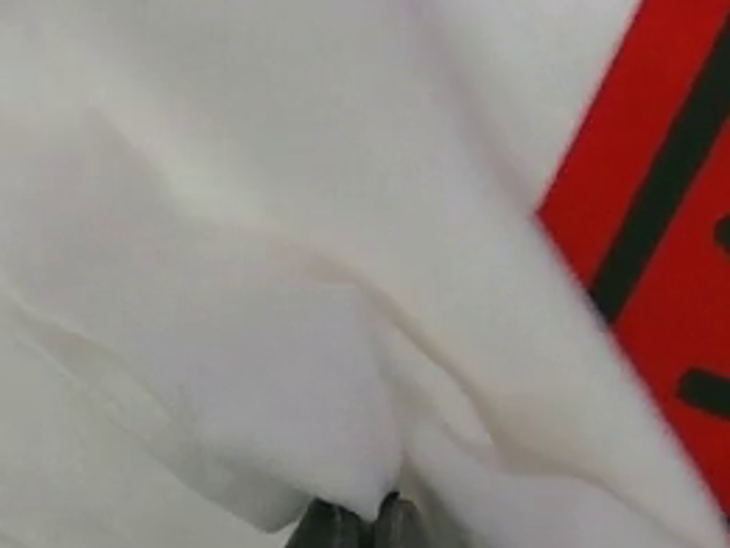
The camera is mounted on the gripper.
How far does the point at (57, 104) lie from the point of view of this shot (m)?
0.16 m

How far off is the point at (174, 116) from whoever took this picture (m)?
0.16 m

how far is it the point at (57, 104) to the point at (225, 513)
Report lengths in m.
0.07 m

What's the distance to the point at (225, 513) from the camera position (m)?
0.17 m

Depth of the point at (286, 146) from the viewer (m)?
0.16 m

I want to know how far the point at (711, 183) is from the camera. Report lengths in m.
0.15 m

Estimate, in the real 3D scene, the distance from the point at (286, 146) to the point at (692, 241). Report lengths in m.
0.06 m

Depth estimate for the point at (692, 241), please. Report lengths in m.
0.16 m

